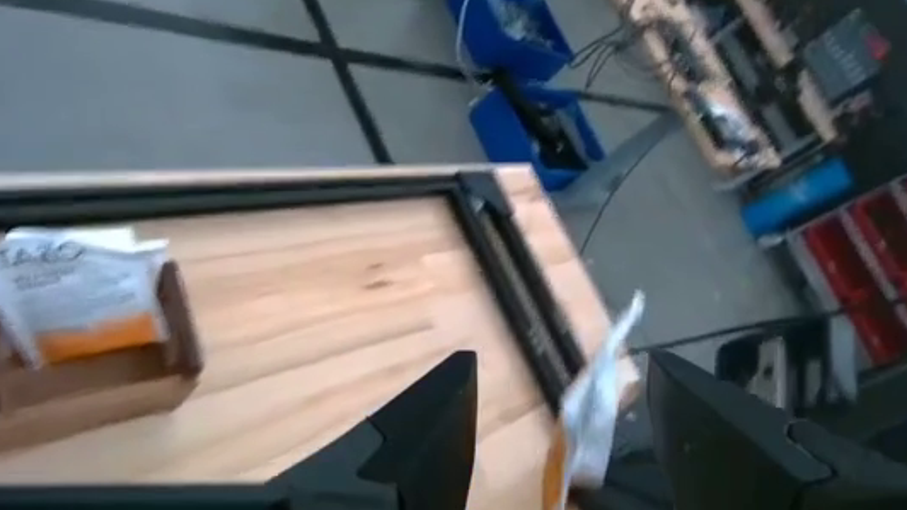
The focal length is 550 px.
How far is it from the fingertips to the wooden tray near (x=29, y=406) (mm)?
286
